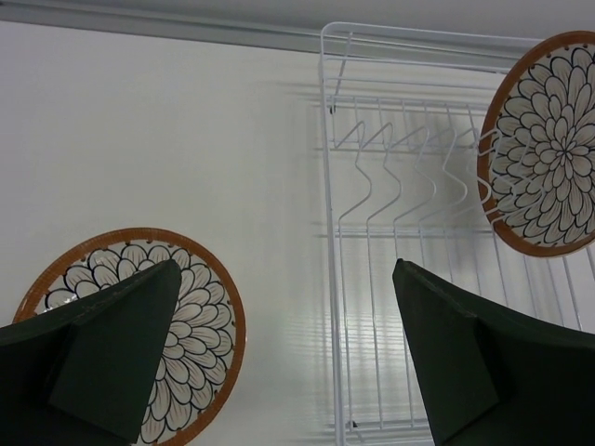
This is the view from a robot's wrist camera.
which of the surface at (280, 426) and the surface at (156, 110) does the camera see from farther away
Format: JSON
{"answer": "surface at (156, 110)"}
What's the distance from my viewpoint to the surface at (395, 67)? Give it in cm. Format: JSON
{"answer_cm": 50.3}
What's farther from the viewpoint: the dish rack near (372, 200) or the surface at (215, 332)? Format: JSON
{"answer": "dish rack near (372, 200)"}
Distance from camera: which is greater, the surface at (523, 137) or the surface at (265, 46)? Format: JSON
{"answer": "surface at (265, 46)"}
depth of the surface at (399, 203)
Give it in cm. Format: JSON
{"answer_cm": 43.6}
Measure how far the surface at (265, 46) and the dish rack near (372, 200) are from each other. Give it in cm. Format: JSON
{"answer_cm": 25.5}
